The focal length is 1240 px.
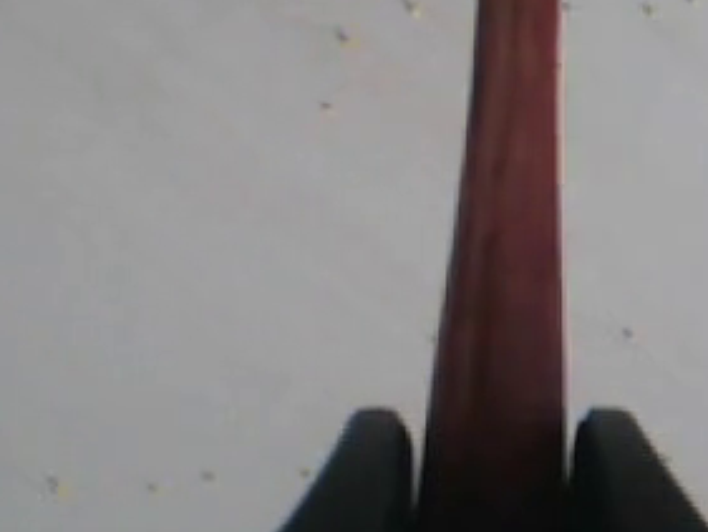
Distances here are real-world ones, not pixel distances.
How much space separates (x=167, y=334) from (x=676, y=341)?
100mm

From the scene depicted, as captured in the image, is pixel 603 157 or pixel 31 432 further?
pixel 31 432

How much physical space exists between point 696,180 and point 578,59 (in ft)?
0.112

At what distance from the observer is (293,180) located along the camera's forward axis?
0.236 m

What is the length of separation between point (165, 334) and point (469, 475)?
0.152 meters

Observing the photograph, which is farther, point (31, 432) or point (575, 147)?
point (31, 432)

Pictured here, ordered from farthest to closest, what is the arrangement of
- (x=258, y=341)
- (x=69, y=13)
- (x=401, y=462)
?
(x=258, y=341) → (x=69, y=13) → (x=401, y=462)

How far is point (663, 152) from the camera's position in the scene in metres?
0.233

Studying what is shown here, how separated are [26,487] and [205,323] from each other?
0.049m

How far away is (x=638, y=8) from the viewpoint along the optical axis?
0.734 feet

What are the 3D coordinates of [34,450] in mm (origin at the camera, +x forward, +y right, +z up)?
(256, -62, -35)

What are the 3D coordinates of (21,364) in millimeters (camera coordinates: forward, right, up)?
(250, -63, -18)

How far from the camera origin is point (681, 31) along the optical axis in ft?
0.738

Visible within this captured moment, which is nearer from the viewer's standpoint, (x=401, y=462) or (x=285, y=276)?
(x=401, y=462)

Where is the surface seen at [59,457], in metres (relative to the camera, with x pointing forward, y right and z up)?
(0.257, -0.057, -0.037)

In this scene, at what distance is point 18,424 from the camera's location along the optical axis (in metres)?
0.254

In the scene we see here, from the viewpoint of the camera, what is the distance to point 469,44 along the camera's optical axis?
0.742 feet

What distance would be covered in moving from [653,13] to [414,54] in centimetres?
4.5

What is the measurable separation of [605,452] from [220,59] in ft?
0.464

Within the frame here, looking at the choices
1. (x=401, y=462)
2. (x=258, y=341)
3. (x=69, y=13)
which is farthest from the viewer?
(x=258, y=341)

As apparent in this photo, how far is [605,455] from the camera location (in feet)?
0.343

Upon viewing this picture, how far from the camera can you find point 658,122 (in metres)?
0.231

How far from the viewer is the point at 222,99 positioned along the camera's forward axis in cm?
23.1
